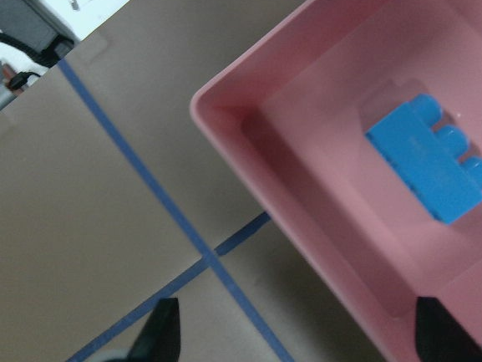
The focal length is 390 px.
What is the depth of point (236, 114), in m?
0.327
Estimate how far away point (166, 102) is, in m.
0.352
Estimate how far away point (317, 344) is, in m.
0.337
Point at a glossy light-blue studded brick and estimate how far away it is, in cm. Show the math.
Position in the image: (422, 155)
Opposite edges: (394, 110), (474, 206)
Apparent size = √((474 − 394)² + (206 − 110)²) = 125 px
Actual size ≈ 9.3 cm
Depth = focal length × actual size ÷ apparent size = 390 × 9.3 ÷ 125 = 29.0 cm
